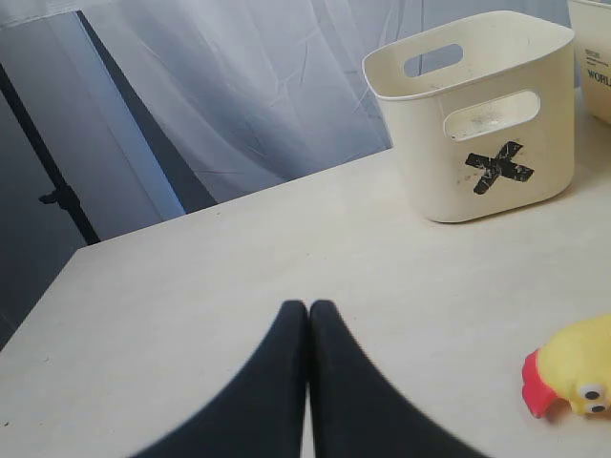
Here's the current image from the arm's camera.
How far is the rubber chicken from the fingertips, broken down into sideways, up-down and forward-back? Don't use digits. Right fifteen centimetres, down eleven centimetres and forward twelve centimetres.
